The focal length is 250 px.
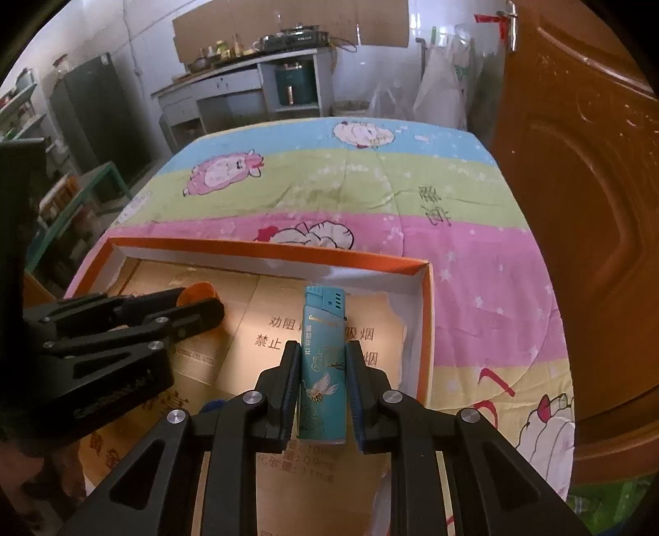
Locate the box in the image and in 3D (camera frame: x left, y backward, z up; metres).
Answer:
[426,322], at (-0.051, -0.118, -0.020)

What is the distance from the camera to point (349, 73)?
1263 mm

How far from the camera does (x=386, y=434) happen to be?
66 millimetres

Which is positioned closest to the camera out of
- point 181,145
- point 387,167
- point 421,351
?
point 421,351

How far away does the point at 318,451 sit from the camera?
108 millimetres

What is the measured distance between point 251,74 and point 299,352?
1.548 m

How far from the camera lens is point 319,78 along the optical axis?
1.051 metres

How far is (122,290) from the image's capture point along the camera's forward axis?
0.190 metres

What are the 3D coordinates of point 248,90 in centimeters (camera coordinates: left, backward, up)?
(51.3, -129.7, 128.4)

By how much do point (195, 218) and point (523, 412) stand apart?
32.6cm

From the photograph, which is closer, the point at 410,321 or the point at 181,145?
the point at 410,321

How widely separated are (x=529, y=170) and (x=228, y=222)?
68.4 centimetres

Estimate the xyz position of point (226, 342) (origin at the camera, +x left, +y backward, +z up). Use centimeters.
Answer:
(6.2, -14.9, -3.8)

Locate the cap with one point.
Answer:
(200, 294)

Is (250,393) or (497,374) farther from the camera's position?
(497,374)

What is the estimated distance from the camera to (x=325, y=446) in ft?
0.357

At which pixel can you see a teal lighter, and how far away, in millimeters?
[322, 363], 116 millimeters

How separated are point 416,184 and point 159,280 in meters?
0.260

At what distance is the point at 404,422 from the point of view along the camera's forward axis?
65 millimetres

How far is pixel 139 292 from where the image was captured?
18.5 centimetres
